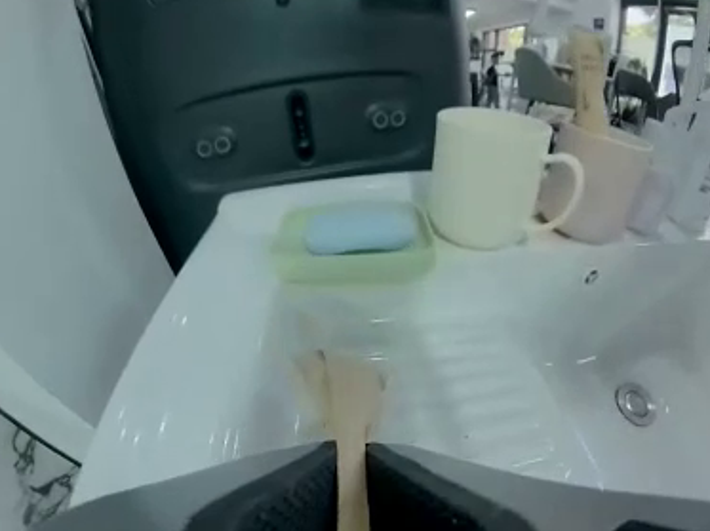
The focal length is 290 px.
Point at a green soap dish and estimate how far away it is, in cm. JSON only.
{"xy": [295, 263], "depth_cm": 19.5}
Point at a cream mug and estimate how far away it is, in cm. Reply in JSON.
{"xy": [490, 155], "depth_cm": 16.3}
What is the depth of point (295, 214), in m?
0.236
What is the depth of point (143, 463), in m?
0.098
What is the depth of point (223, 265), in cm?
19.6
